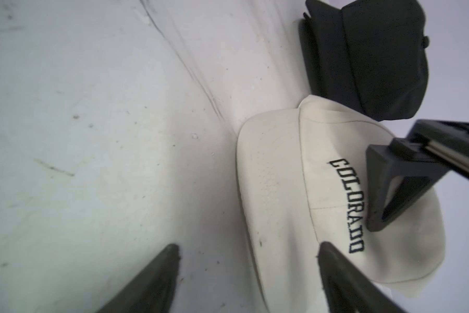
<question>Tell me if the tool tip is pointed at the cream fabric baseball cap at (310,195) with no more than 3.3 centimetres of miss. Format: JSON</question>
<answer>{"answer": false}</answer>
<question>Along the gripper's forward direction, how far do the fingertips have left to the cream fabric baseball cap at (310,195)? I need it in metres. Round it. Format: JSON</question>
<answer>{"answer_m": 0.07}</answer>
